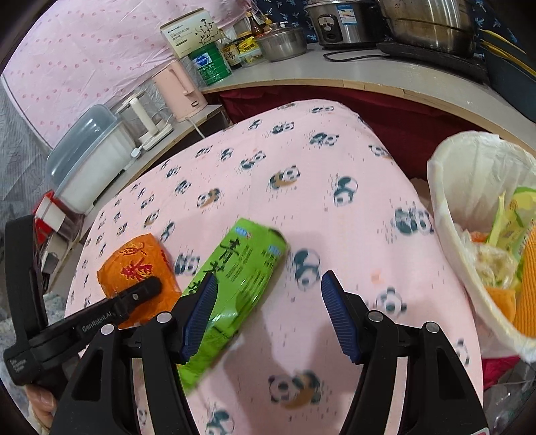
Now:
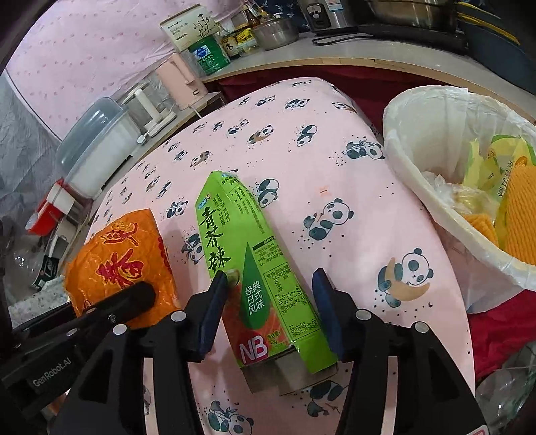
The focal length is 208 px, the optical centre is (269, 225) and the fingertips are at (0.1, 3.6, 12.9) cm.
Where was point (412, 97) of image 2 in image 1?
[453, 146]
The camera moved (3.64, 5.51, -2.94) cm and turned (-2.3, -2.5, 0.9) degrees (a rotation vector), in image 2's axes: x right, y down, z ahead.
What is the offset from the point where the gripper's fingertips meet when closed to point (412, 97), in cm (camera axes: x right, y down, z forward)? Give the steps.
In image 1: (453, 146)
Lens distortion: too large to triangulate
Depth: about 15.9 cm
Right of the camera: about 16.2 cm
Down from the camera: about -14.4 cm
From the fingertips = (right, down, depth) - fingertips = (16.2, -14.4, 15.9) - (0.1, 3.6, 12.9) = (16.1, -18.0, 3.0) cm
Between the fingers? no
